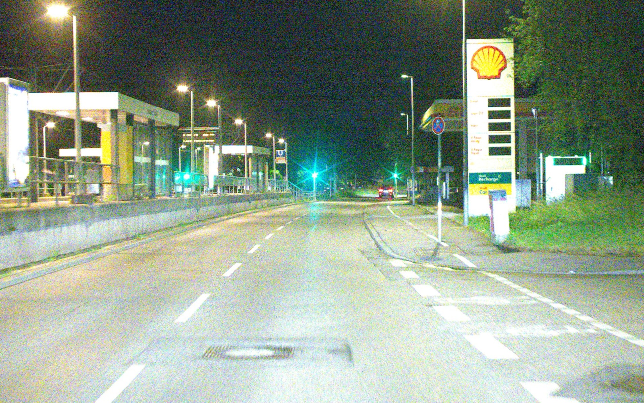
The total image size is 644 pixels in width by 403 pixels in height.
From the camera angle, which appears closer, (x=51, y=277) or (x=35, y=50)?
(x=51, y=277)

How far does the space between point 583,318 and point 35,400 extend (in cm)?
707

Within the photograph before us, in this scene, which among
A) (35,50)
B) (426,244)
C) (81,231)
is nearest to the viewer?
(81,231)

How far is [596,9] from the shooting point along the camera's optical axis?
76.5ft

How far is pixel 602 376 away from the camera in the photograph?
28.6 feet

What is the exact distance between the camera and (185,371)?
9.05 meters

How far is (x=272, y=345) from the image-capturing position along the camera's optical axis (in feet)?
35.0

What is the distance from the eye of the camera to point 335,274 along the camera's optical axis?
19.0 m

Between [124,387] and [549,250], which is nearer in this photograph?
[124,387]

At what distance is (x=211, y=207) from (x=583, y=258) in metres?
25.1

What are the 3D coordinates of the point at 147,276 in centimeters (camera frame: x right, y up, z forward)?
(-267, -122, 1779)

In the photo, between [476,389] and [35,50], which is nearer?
[476,389]

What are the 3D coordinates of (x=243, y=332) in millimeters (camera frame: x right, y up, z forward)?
(-771, -1352, 11609)

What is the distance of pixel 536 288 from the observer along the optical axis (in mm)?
16421

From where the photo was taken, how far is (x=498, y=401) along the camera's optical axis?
771 centimetres

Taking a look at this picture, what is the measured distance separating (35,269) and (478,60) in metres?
23.5

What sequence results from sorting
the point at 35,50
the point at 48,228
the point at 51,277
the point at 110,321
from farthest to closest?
the point at 35,50, the point at 48,228, the point at 51,277, the point at 110,321

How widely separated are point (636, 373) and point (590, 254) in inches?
514

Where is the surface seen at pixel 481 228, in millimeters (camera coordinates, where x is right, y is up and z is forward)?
(4342, -827, 30859)

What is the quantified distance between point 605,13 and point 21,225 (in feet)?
41.1

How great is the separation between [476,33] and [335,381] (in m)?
26.6

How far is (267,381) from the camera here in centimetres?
859

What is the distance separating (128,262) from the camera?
20.9 m
